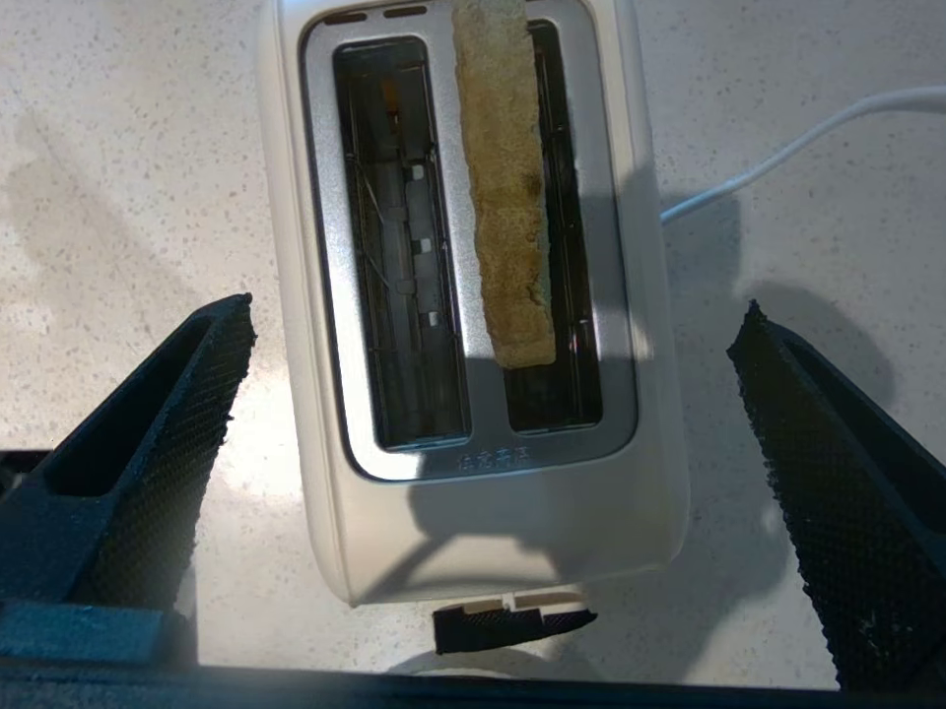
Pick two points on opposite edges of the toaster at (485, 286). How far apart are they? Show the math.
Real size ~ 12.5 cm
Edge pixels: (282, 308), (664, 267)
Size in the image = sqrt((664 - 282)**2 + (308 - 267)**2) = 384 px
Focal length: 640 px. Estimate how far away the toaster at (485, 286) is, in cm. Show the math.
Depth = focal length * real size / size in the image = 640 * 12.5 / 384 = 20.8 cm
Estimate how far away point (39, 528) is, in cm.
6.9
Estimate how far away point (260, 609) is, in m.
0.371
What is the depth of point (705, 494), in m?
0.373
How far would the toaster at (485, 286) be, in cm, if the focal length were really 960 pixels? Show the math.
Depth = focal length * real size / size in the image = 960 * 12.5 / 384 = 31.2 cm
